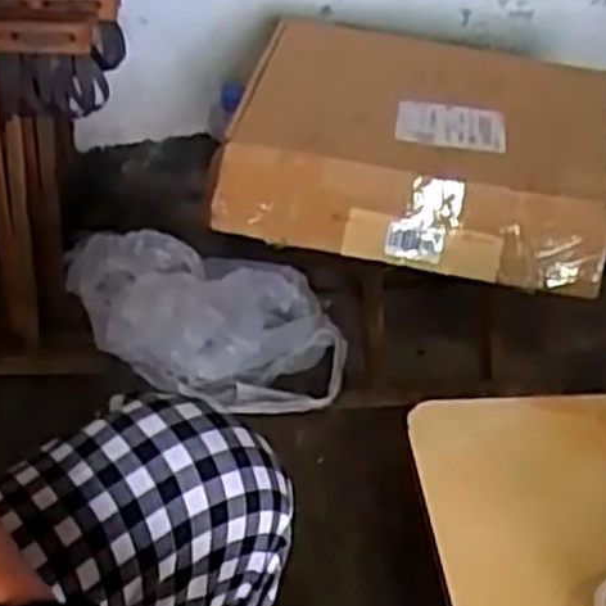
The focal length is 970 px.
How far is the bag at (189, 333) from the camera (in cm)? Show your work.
Endpoints: (65, 280), (347, 353)
True size ≈ 32.9 cm
Size in the image = √((347 - 65)² + (353 - 280)²) = 291 px
Distance = focal length · true size / size in the image = 970 · 32.9 / 291 = 109.7 cm
